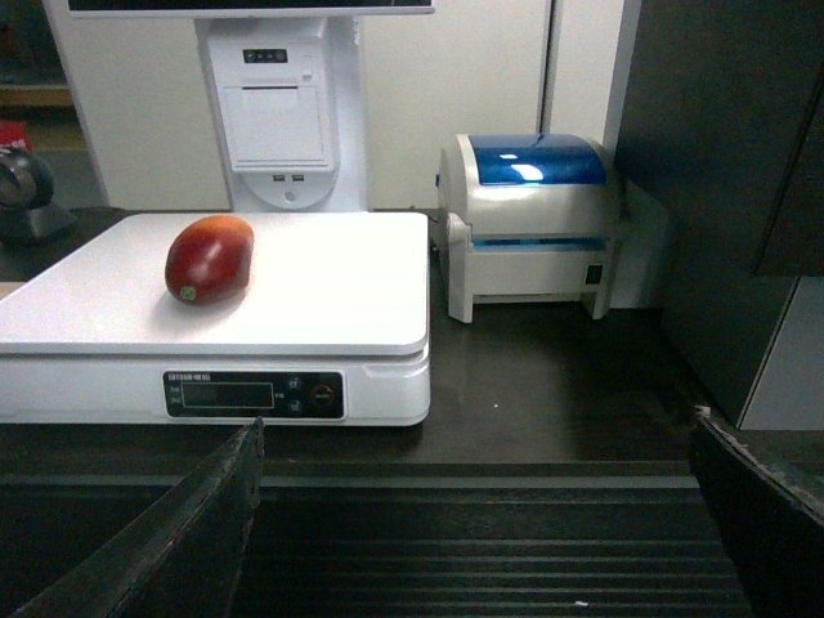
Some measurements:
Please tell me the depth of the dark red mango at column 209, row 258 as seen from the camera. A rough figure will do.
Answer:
Somewhere near 38 centimeters.
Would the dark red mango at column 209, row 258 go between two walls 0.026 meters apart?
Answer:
Nope.
